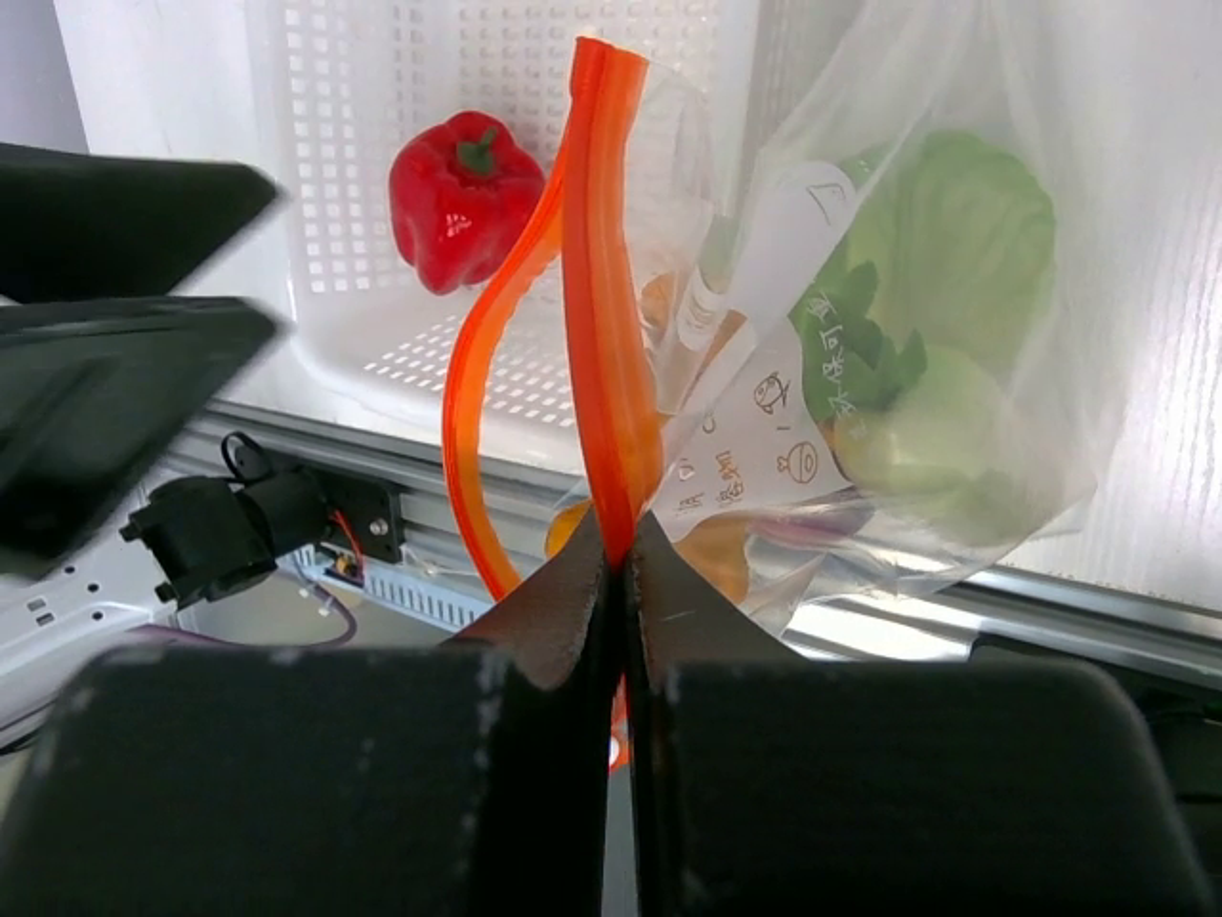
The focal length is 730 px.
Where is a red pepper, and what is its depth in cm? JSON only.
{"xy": [464, 182], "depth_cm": 35.4}
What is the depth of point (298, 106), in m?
0.412
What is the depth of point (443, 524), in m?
0.576
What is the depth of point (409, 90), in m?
0.445
